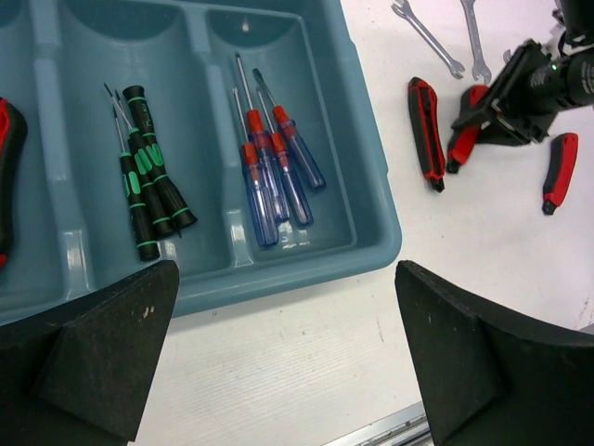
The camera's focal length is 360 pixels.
To touch the red-and-black utility knife located at 421,93, would the camera have to travel farther than the black-and-green screwdriver located at 147,246 is from it?
=> Yes.
Would shifting the gripper to the right, as the camera sees it, shrink its sideways misalignment with the red-and-black utility knife located at 421,93?
=> Yes.
Which way would a fan aimed from the red-and-black utility knife located at 421,93 at the black-and-green screwdriver located at 147,246 push the air, left or right as seen by the camera?
=> Left.
Should the gripper head right in the camera's view if it wants to get sideways closer to the black-and-green screwdriver located at 147,246?
=> No.
